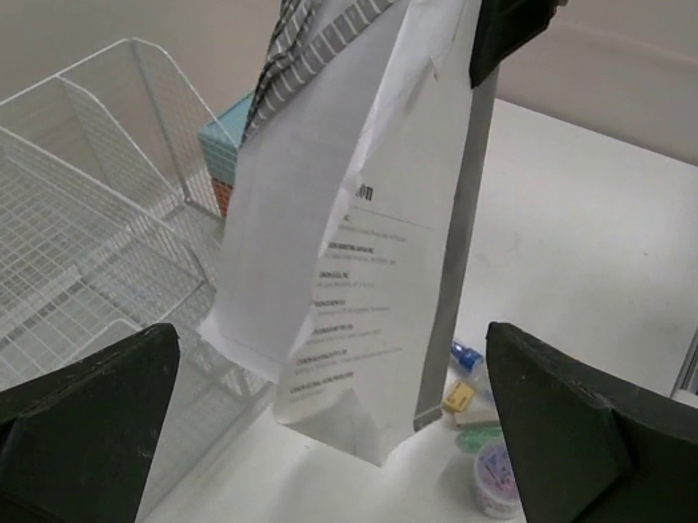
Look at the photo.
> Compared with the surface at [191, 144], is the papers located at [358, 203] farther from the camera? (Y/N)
N.
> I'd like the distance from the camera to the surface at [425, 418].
Somewhere near 0.301 meters.
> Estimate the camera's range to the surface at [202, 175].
I'd say 0.736 meters.
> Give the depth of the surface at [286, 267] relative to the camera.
Depth: 0.193 meters.
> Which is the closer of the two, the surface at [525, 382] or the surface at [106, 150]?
Pretty sure it's the surface at [525, 382].
